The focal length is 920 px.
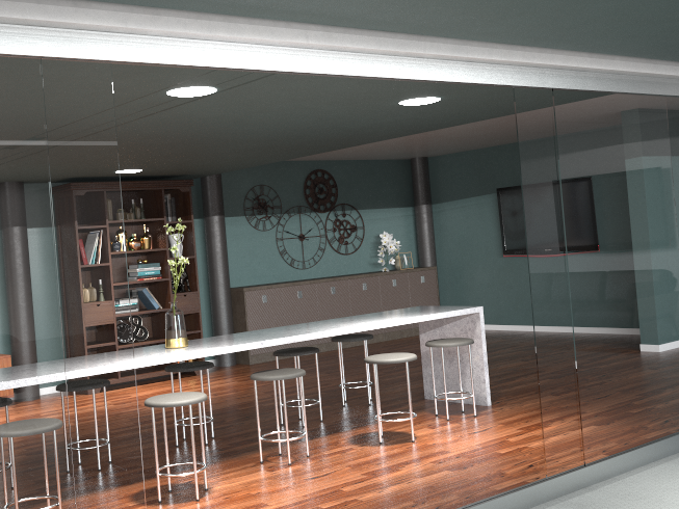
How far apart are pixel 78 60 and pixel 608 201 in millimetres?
2840

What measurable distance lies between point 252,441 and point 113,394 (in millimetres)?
3124

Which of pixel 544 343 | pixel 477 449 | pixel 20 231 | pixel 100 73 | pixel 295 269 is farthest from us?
pixel 295 269

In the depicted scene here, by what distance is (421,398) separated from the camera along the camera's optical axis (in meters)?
7.06

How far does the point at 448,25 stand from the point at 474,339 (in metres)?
3.44

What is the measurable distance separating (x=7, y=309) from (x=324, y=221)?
8464mm

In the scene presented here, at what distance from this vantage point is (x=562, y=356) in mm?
4386

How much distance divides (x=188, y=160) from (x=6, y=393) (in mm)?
5321

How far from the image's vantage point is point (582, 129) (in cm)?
456

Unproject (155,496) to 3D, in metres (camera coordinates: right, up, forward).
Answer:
(-0.95, -1.25, 4.76)

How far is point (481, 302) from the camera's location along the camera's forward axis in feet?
37.8

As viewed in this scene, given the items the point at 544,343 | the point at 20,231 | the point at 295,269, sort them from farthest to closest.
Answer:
the point at 295,269, the point at 544,343, the point at 20,231

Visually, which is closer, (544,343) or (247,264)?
(544,343)

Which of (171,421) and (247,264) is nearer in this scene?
(171,421)

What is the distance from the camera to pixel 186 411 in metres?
7.20

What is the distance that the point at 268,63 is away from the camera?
3308mm

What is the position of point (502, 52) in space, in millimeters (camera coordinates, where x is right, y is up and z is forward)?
(709, 882, 4048)

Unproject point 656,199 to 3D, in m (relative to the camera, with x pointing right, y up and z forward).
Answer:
(1.66, 0.29, 4.95)

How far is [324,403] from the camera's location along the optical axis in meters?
7.13

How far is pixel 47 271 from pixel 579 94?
2856 mm

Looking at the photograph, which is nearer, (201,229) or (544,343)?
(544,343)

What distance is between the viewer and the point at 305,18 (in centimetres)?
322

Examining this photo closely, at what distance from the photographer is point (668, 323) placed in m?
4.96
